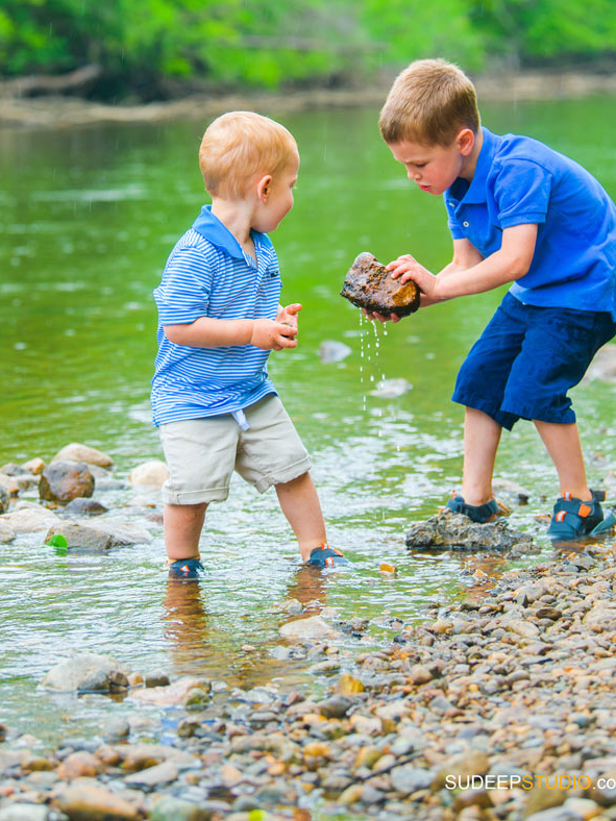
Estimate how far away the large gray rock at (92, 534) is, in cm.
465.2
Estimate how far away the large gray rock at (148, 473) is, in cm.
541.8
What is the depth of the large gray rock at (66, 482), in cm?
519.9
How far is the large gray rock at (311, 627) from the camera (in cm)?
370.9
